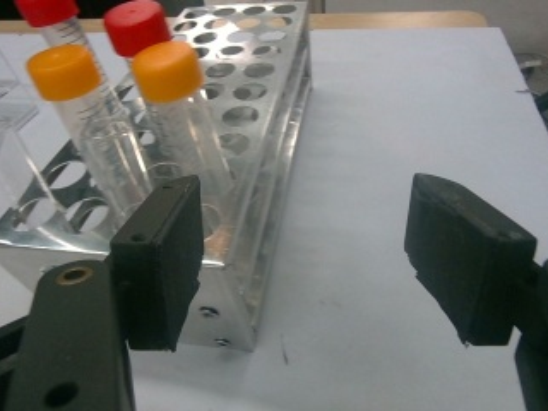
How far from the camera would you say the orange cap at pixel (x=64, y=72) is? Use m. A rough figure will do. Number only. 0.12
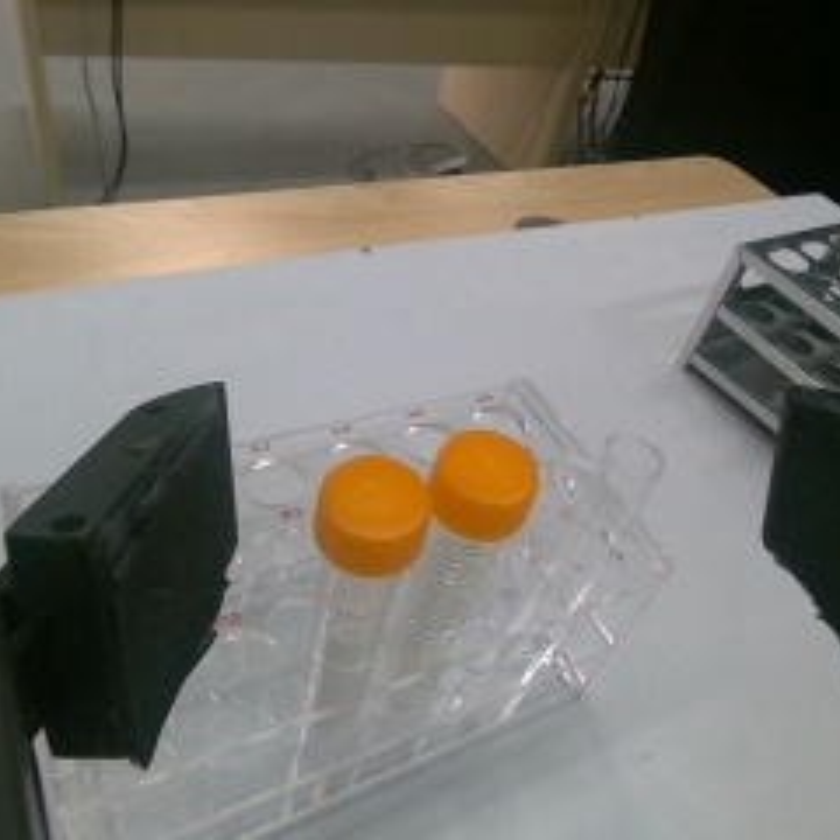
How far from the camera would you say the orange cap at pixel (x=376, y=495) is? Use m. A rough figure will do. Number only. 0.14
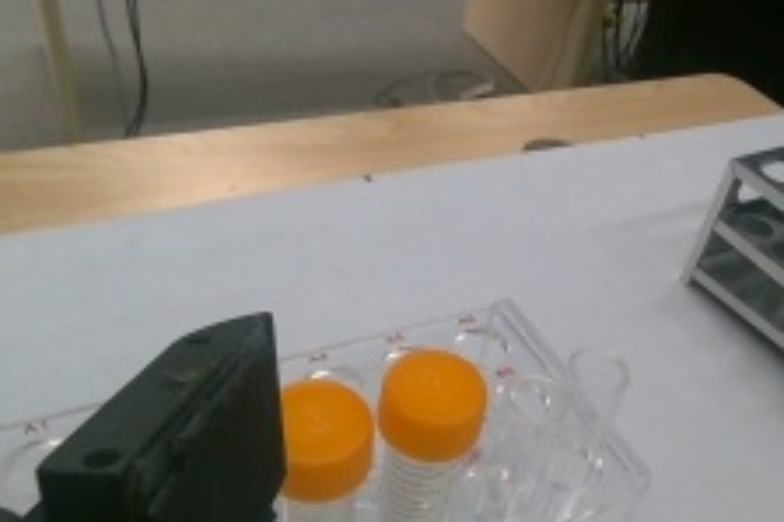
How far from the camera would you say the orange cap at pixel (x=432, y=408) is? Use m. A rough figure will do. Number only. 0.14
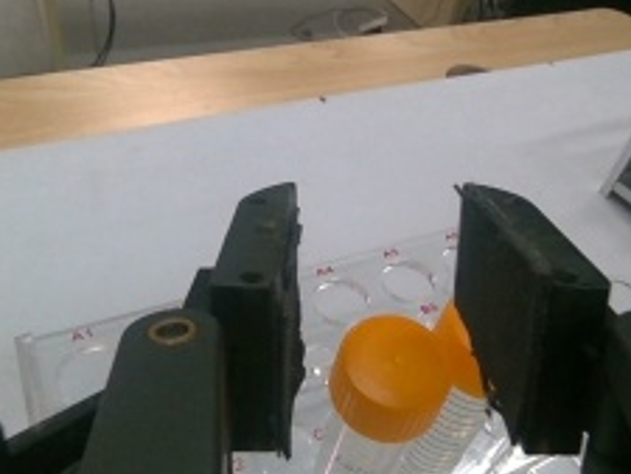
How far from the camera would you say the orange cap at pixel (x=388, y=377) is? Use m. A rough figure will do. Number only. 0.11
